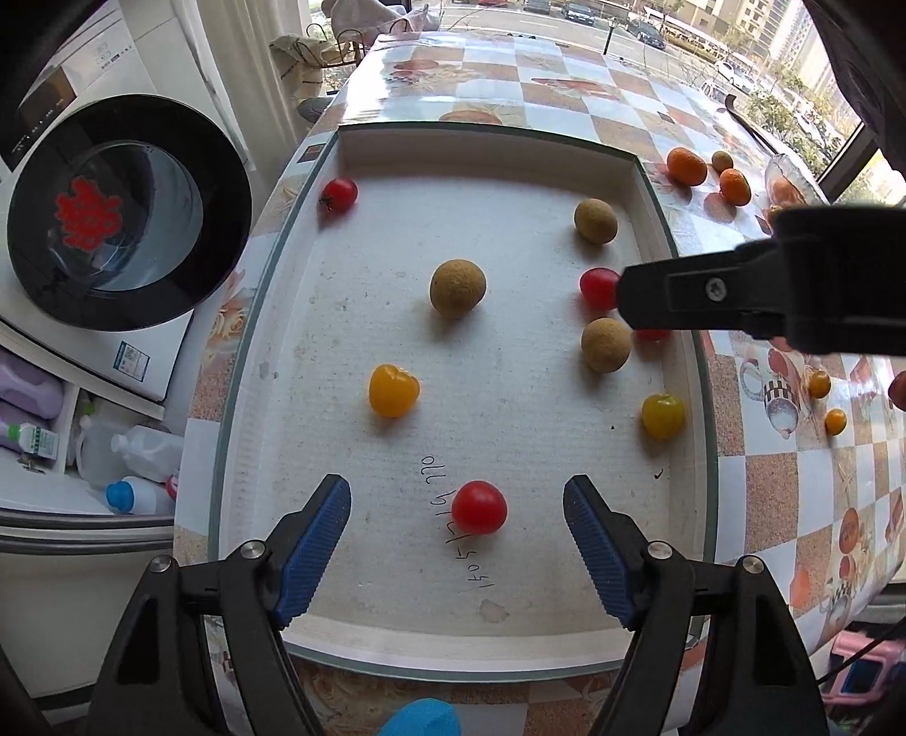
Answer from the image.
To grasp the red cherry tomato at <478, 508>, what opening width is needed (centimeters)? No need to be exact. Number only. 2
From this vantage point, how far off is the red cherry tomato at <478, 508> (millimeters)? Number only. 127
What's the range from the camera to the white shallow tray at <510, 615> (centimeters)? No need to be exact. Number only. 13
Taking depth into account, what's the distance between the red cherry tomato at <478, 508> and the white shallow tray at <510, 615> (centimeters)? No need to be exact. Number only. 6
